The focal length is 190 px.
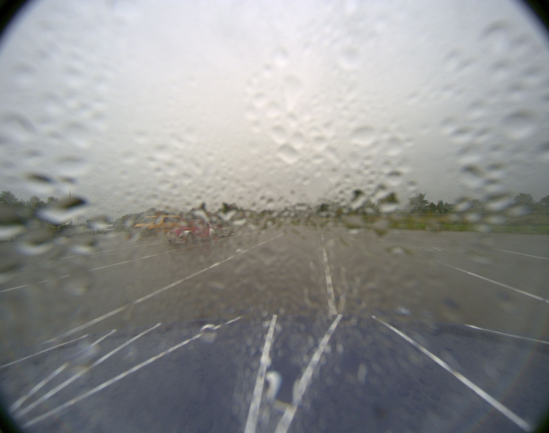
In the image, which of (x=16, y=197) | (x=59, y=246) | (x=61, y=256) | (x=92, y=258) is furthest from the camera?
(x=16, y=197)

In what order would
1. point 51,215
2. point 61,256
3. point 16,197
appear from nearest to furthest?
point 61,256, point 16,197, point 51,215

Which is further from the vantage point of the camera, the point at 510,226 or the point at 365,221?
the point at 365,221

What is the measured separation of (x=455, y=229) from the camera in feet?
49.1

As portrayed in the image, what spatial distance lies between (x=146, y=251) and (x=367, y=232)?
16.6 m

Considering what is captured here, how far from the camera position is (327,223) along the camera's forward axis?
90.8ft

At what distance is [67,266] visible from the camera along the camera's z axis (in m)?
7.24

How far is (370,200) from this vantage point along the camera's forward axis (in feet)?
164

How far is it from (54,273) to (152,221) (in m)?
19.1

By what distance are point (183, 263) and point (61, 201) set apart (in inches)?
1567

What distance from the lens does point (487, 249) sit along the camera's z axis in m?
8.74

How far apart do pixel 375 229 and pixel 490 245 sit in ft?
31.7

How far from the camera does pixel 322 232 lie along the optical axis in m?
18.8

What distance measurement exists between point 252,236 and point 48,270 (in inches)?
485

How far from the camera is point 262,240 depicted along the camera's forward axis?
14.1m

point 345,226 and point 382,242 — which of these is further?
point 345,226

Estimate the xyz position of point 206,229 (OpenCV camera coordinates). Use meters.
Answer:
(-4.81, 0.79, 13.43)

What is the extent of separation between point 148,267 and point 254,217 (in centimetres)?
6978

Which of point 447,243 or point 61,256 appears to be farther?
point 447,243

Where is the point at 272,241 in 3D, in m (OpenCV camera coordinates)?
(-0.21, 1.57, 13.39)

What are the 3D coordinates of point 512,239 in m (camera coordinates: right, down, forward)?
(12.82, 1.14, 10.41)

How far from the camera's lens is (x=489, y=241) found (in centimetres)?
1020

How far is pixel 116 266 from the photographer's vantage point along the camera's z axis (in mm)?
7119
